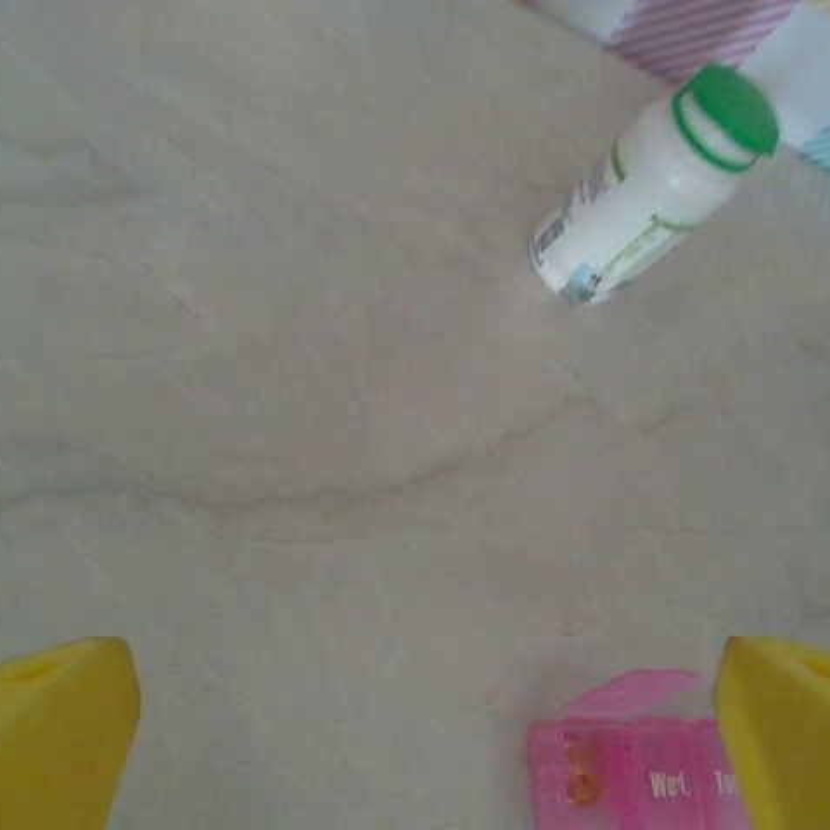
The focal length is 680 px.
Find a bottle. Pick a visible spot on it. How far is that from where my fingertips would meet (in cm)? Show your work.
Where the fingertips would meet: at (426, 674), depth ~ 9.3 cm
Bottle: at (682, 156), depth ~ 25.0 cm
Ahead = object depth - fingertip depth = 25.0 - 9.3 = 15.7 cm
Right of the fingertips ~ 9.6 cm
Down from the fingertips ~ -13.2 cm
Straight-line distance = sqrt(ahead**2 + right**2 + down**2) = sqrt(15.7**2 + 9.6**2 + (-13.2)**2) = 22.6 cm
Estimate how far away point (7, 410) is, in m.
0.199
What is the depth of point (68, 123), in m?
0.246
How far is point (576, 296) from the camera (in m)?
0.319
